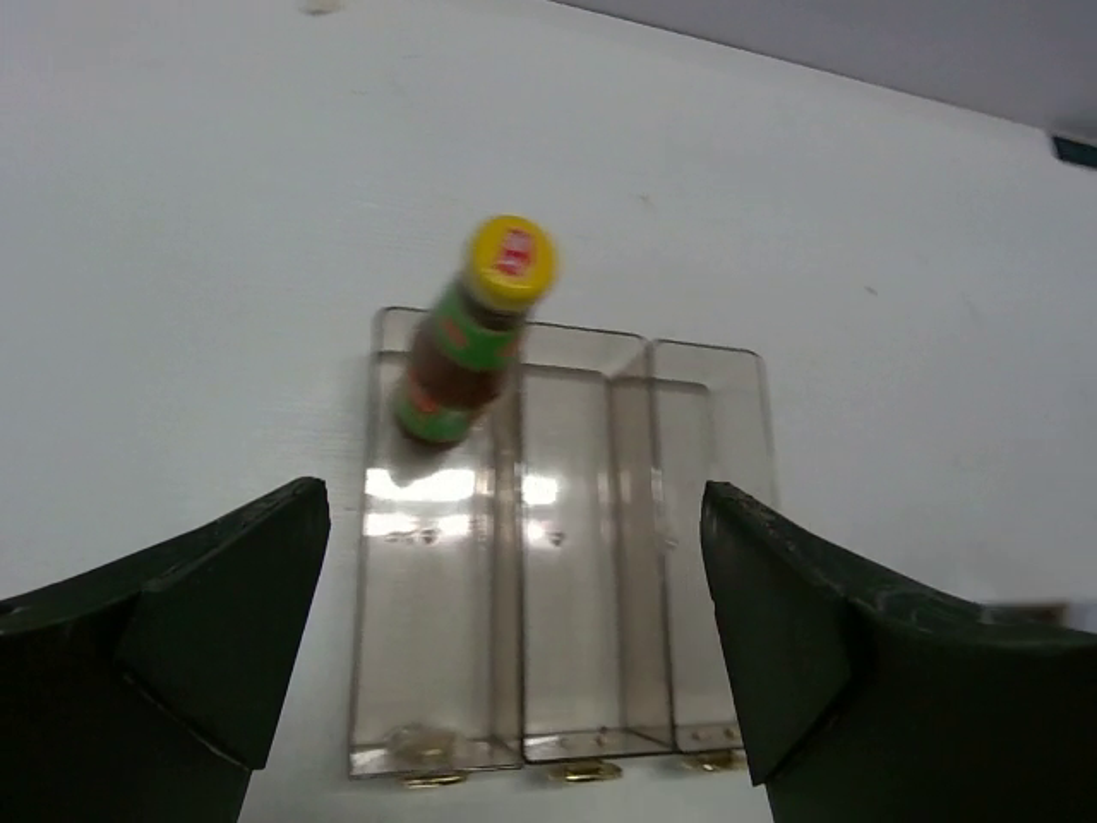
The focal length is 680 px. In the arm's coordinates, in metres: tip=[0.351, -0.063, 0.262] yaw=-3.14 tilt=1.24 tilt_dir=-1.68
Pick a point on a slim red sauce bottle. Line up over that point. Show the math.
Slim red sauce bottle: at (460, 343)
Going straight down, the gripper lands at: (382, 589)
Gap right in the image ≈ 0.008 m
Gap up in the image ≈ 0.085 m
Image right, in the arm's axes = (cos(yaw), sin(yaw)) = (cos(-3.14), sin(-3.14)) = (-1.000, -0.002)
Image up, in the arm's axes = (-sin(yaw), cos(yaw)) = (0.002, -1.000)
Move = gap right × image right + gap up × image up = 0.008 × (-1.000, -0.002) + 0.085 × (0.002, -1.000) = (-0.008, -0.085) m
Goal = tip + move = (0.351, -0.063) + (-0.008, -0.085) = (0.343, -0.148) m
Distance to move = √((-0.008)² + (-0.085)²) = 0.085 m
Already lined up (within 0.02 m)? 0.085 ≥ 0.02, so no
